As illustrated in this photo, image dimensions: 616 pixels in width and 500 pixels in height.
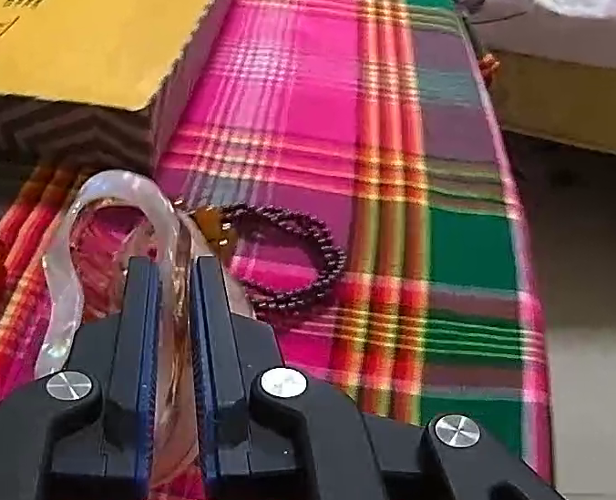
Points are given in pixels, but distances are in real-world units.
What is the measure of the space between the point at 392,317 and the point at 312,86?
127 mm

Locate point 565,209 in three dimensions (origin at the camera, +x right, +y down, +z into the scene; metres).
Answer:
(0.480, -0.051, 0.960)

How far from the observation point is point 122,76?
0.249 metres

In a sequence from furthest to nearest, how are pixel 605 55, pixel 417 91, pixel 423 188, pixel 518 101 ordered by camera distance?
pixel 518 101
pixel 605 55
pixel 417 91
pixel 423 188

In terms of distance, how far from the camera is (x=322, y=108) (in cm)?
25.4

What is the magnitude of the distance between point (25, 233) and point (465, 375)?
0.164 metres

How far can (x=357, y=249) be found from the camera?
0.683 feet

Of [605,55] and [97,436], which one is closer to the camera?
[97,436]

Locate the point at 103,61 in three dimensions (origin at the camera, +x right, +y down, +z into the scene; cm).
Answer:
(-10.0, -9.3, 25.3)

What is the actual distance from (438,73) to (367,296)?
14.7 centimetres

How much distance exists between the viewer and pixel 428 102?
0.267 metres

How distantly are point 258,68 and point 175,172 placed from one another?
0.082 meters

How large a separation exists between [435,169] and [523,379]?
0.325ft

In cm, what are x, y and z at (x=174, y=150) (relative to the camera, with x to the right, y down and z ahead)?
(-5.5, -4.1, 22.6)

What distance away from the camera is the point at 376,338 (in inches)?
7.35

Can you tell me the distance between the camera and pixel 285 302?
187mm

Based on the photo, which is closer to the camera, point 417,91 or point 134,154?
point 134,154

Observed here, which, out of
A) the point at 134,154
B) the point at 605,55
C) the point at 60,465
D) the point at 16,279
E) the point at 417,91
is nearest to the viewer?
the point at 60,465

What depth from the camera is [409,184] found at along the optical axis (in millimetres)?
231

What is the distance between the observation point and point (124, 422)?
0.250 feet

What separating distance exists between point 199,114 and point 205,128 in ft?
0.034

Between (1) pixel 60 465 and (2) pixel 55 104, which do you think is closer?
(1) pixel 60 465

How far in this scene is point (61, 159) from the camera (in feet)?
0.684
